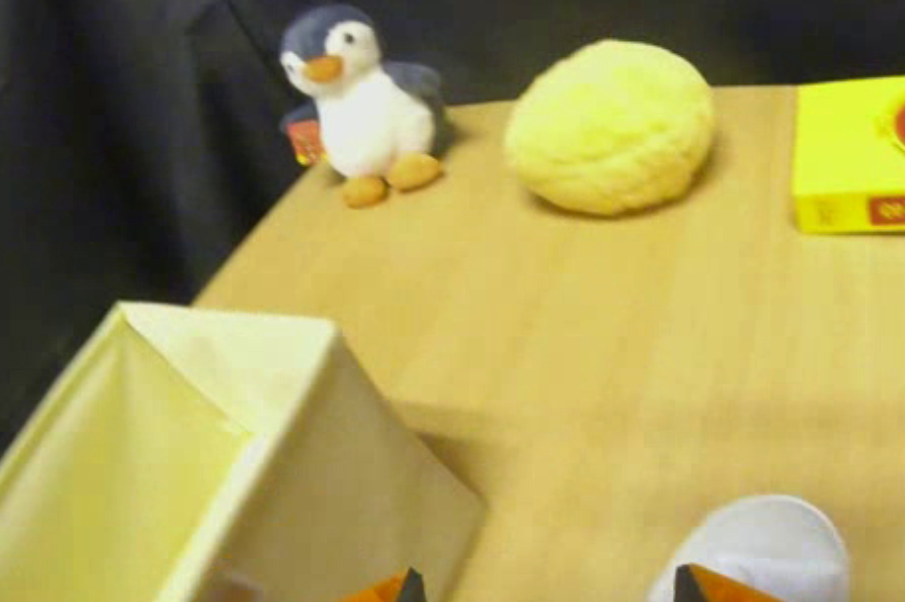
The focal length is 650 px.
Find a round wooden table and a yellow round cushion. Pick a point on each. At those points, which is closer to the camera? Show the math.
Round wooden table: pixel (836, 367), depth ≈ 34.5 cm
Yellow round cushion: pixel (612, 127), depth ≈ 42.3 cm
Comparison: 34.5 < 42.3
Closer: round wooden table
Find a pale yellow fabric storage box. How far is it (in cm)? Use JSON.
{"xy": [201, 488], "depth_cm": 37.9}
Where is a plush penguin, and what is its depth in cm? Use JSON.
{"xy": [363, 101], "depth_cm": 55.8}
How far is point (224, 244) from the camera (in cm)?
104.3
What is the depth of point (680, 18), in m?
0.63
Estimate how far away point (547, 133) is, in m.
0.44
